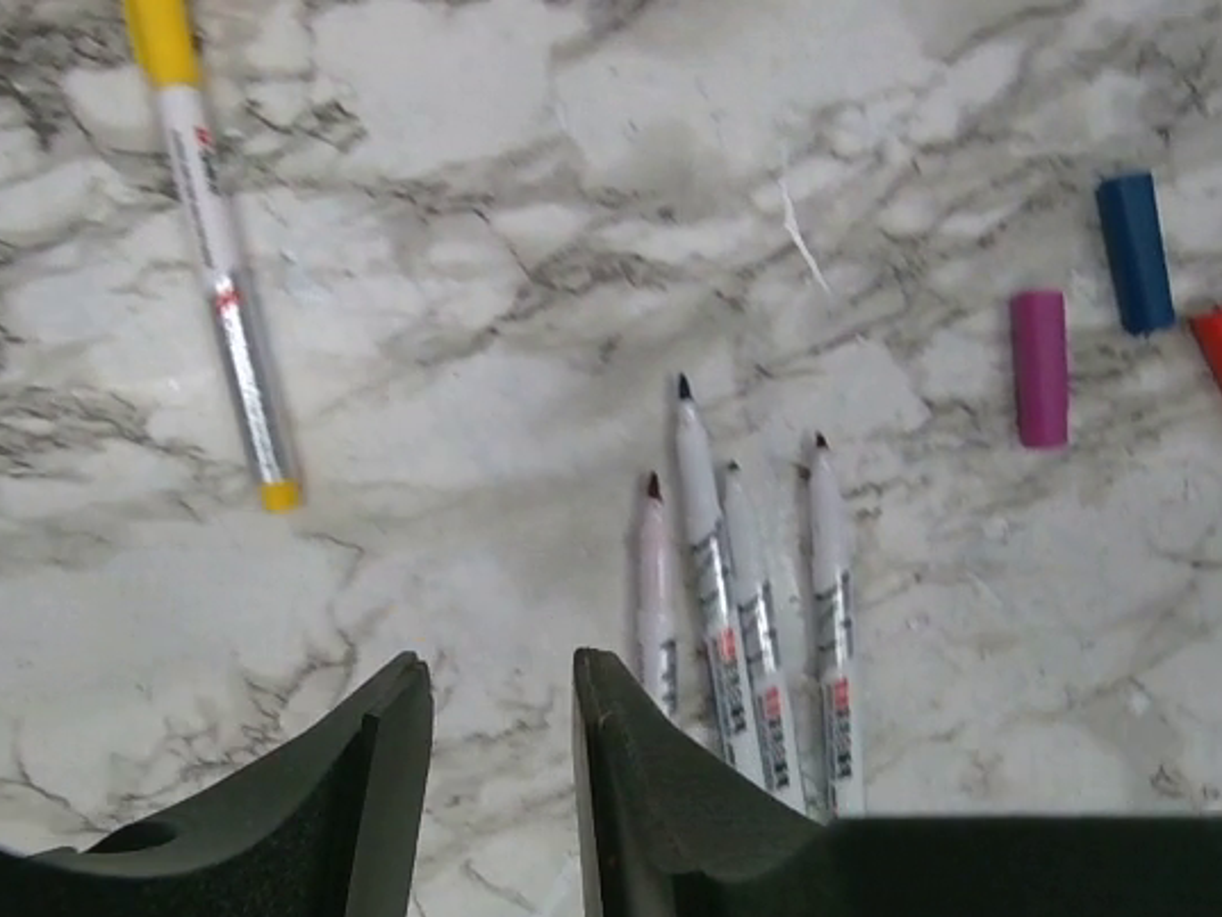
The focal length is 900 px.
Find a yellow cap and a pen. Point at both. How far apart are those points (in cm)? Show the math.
Yellow cap: at (162, 35), depth ~ 19.8 cm
Pen: at (174, 78), depth ~ 20.0 cm
Offset across the image ~ 0.9 cm
Depth offset = 20.0 - 19.8 = 0.2 cm
Distance = sqrt(offset across the image**2 + depth offset**2) = sqrt(0.9**2 + 0.2**2) = 0.9 cm
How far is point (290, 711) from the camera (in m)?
0.241
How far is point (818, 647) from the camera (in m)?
0.246
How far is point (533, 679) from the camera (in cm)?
24.5
